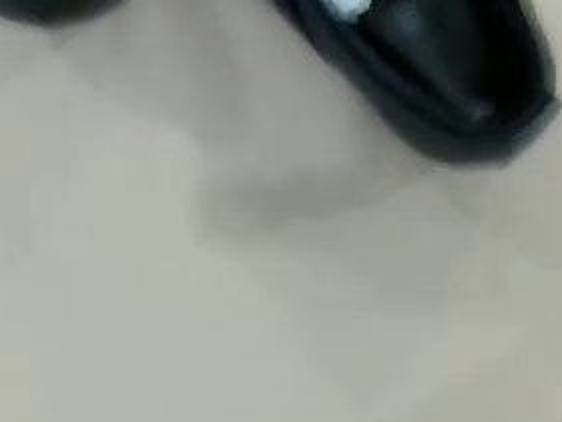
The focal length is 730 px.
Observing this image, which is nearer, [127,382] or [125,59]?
[125,59]

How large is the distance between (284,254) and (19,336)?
5.59 inches

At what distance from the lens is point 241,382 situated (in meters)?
0.355

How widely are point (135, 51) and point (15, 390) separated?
0.610 feet

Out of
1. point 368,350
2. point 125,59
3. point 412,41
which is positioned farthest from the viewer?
point 368,350

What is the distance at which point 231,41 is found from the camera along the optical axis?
12.92 inches

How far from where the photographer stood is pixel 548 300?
1.137 feet

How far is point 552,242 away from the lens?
34.2 cm

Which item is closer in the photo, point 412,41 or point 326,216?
point 412,41

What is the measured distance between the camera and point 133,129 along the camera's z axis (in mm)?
335

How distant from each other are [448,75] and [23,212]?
209mm

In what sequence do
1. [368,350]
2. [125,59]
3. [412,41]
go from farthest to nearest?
[368,350], [125,59], [412,41]

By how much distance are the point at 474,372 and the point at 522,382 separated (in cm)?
2.8

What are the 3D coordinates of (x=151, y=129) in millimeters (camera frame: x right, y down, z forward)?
(-60, -38, 335)

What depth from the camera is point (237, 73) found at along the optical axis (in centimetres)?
33.0

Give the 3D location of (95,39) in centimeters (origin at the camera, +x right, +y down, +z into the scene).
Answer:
(-8.5, -8.2, 32.8)

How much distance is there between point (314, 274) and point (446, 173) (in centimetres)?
7.9

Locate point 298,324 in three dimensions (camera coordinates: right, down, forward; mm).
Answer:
(9, 54, 350)

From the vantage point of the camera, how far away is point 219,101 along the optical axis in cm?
33.3

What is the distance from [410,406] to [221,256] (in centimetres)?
12.2

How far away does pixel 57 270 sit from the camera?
0.346 metres

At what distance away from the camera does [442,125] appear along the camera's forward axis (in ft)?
0.858

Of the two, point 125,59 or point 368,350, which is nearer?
point 125,59
